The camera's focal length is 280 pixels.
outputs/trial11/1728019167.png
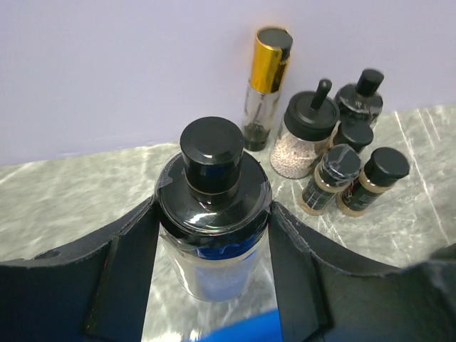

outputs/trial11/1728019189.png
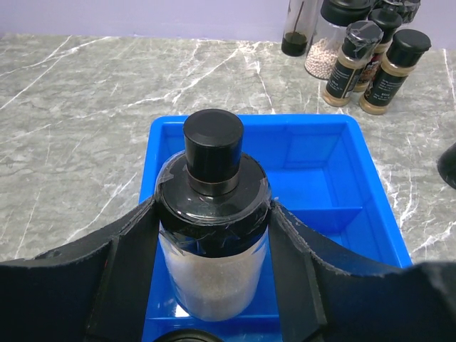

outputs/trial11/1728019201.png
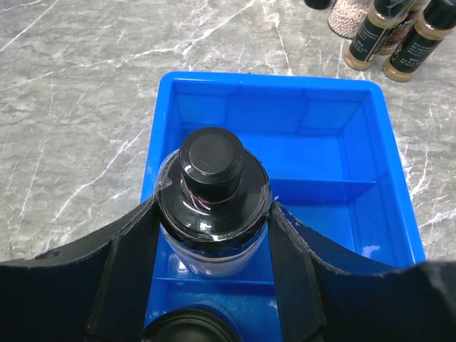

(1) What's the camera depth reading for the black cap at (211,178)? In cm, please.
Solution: It's about 10.1 centimeters away.
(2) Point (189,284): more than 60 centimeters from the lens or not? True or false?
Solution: False
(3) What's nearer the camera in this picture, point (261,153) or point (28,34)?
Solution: Closer: point (261,153)
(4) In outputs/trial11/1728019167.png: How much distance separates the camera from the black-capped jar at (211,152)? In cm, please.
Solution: It's roughly 10.0 centimeters from the lens.
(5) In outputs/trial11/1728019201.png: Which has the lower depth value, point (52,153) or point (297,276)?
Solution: Point (297,276) is closer to the camera.
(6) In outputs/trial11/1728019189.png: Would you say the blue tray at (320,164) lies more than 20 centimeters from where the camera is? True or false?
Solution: True
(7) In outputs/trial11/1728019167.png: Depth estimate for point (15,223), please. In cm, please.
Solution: Its depth is about 34.2 centimeters.
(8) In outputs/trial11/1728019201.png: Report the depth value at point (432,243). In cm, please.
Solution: About 28.0 centimeters from the camera.
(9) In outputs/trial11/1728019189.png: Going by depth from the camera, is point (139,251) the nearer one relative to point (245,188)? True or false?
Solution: True
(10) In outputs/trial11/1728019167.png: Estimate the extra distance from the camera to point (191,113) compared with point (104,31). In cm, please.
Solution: Point (191,113) sits 11.4 centimeters further back.
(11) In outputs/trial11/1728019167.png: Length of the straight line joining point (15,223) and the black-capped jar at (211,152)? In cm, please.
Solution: 35.9 centimeters or so.
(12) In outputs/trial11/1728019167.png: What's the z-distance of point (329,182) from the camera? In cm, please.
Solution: The camera is 30.4 centimeters from point (329,182).
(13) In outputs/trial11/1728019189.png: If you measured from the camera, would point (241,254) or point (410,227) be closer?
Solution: I'd say point (241,254).
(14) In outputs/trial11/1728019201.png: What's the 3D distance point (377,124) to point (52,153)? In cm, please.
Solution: My estimate is 33.0 centimeters.
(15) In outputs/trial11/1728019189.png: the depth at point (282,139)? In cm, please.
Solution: Depth: 28.7 centimeters.
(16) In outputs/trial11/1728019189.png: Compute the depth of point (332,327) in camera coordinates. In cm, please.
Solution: Roughly 6.4 centimeters.
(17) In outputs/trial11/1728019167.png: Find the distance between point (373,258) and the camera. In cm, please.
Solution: It's 34.6 centimeters away.
